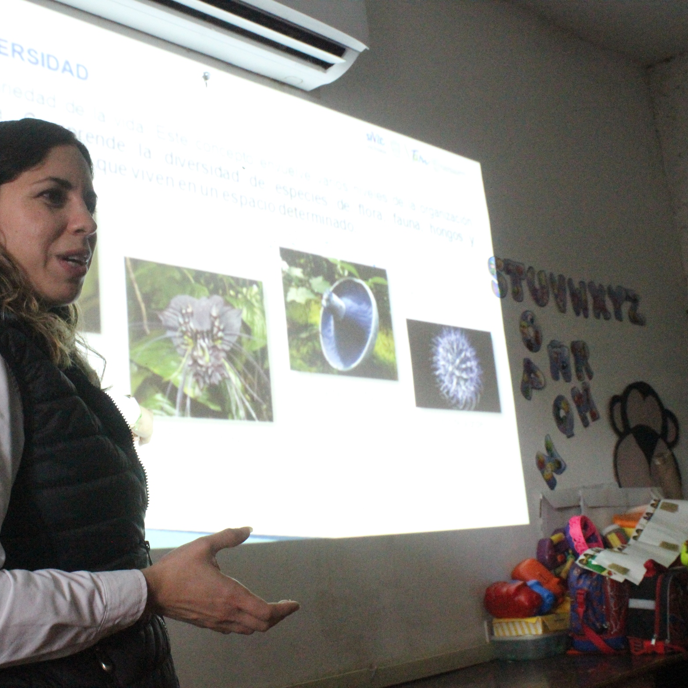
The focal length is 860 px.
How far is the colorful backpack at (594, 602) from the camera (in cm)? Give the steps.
Edge pixels: (575, 561), (575, 651)
True size ≈ 25.7 cm
Size in pixels = 651 - 561 = 90 px
Distance = focal length · true size / size in pixels = 860 · 25.7 / 90 = 245.6 cm
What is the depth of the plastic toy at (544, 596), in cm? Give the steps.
Edge pixels: (535, 579), (548, 613)
True size ≈ 11.0 cm
Size in pixels = √((548 - 535)² + (613 - 579)²) = 36 px
Distance = focal length · true size / size in pixels = 860 · 11.0 / 36 = 262.8 cm
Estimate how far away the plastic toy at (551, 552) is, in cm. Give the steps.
Edge pixels: (537, 560), (567, 542)
True size ≈ 11.3 cm
Size in pixels = √((567 - 537)² + (560 - 542)²) = 35 px
Distance = focal length · true size / size in pixels = 860 · 11.3 / 35 = 277.7 cm
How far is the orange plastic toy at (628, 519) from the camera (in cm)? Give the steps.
Edge pixels: (613, 514), (644, 514)
True size ≈ 10.7 cm
Size in pixels = 644 - 613 = 31 px
Distance = focal length · true size / size in pixels = 860 · 10.7 / 31 = 296.8 cm
